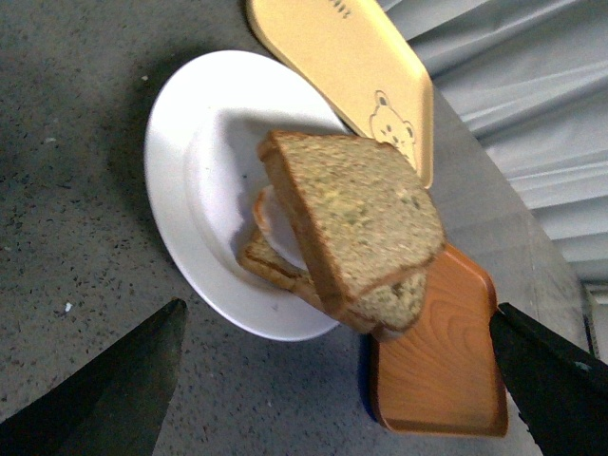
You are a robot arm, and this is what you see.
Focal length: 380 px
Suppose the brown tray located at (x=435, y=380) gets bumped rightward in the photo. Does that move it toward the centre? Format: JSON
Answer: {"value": "no"}
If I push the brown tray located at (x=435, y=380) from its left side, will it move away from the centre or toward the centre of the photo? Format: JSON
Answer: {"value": "away from the centre"}
